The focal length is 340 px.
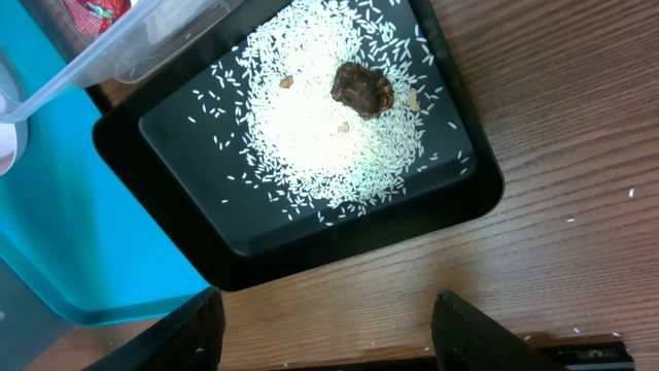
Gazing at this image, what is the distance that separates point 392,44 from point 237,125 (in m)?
0.136

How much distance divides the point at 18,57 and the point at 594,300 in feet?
1.768

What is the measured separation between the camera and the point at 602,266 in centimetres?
25.9

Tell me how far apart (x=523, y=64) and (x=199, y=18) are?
21.9cm

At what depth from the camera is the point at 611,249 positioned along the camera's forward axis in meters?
0.251

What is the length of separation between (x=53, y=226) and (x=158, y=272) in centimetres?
14.3

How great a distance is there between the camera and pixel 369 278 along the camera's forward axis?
323mm

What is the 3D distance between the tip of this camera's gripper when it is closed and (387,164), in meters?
0.177

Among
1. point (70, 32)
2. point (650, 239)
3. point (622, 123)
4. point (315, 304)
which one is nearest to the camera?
point (622, 123)

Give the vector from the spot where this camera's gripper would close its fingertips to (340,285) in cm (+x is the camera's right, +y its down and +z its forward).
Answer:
(1.4, 6.8, 24.2)

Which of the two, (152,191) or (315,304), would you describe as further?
(315,304)

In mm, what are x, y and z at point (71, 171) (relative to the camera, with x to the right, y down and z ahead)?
(-268, -13, 347)

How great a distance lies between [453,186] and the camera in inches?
9.97

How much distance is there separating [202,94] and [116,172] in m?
0.098

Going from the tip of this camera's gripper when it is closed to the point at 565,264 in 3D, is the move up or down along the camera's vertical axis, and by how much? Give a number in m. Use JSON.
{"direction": "down", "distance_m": 0.029}

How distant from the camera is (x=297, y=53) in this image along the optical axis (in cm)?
23.4

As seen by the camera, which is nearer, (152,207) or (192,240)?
(152,207)

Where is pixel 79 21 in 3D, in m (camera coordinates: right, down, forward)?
(-0.167, -0.111, 0.224)

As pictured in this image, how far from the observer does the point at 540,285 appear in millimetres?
280

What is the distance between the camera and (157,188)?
0.302 meters

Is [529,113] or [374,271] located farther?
[374,271]

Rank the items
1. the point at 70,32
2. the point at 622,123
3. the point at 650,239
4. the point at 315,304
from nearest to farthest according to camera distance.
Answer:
the point at 622,123 < the point at 650,239 < the point at 70,32 < the point at 315,304

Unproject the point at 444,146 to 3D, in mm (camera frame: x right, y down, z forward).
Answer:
(85, -27, 242)

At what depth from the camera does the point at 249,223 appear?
0.322 metres

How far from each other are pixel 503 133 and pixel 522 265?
0.119 m

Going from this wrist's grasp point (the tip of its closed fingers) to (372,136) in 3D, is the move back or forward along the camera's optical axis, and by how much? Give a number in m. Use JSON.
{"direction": "forward", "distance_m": 0.155}

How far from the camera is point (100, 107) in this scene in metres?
0.299
